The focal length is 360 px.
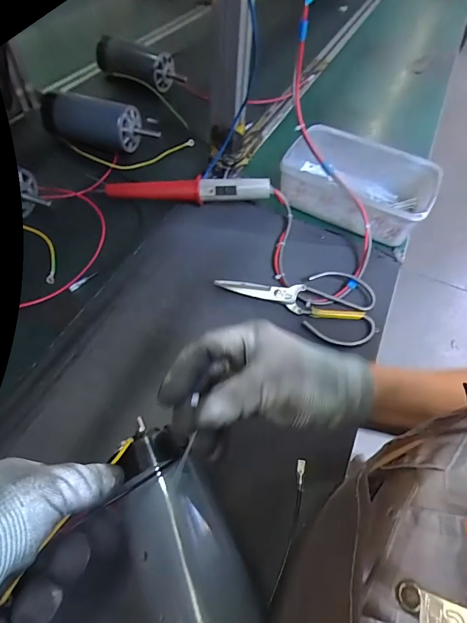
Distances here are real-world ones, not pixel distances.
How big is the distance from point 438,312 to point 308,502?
130.2 cm

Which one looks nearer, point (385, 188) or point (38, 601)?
point (38, 601)

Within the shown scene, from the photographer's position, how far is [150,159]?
659 mm

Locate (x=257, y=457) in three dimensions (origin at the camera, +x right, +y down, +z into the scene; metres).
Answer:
(0.023, 0.139, 0.345)

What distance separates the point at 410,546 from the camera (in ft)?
0.556

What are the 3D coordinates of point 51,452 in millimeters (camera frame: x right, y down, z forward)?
(-178, 137, 352)

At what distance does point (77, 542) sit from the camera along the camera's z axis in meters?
0.215

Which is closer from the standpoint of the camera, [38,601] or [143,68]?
[38,601]

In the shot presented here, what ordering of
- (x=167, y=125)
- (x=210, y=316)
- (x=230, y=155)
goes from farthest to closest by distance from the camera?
(x=167, y=125) > (x=230, y=155) > (x=210, y=316)

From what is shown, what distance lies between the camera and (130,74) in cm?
81.2

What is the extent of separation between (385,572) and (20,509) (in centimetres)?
16.6

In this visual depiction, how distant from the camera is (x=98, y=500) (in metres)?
0.219

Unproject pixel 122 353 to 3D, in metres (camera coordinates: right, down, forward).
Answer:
(-0.127, 0.049, 0.415)

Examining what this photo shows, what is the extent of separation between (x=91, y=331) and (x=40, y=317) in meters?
0.065

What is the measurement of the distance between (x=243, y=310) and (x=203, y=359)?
201 millimetres

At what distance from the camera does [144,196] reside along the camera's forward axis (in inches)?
22.21

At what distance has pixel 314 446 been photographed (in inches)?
13.68

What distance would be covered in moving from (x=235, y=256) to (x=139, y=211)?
16.3cm

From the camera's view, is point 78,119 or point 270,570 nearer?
point 270,570

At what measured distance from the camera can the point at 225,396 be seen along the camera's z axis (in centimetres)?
24.8

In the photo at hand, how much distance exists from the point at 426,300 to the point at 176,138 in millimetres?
1161

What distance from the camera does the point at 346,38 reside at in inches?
46.54

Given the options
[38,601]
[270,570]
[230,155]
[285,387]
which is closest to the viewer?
[38,601]
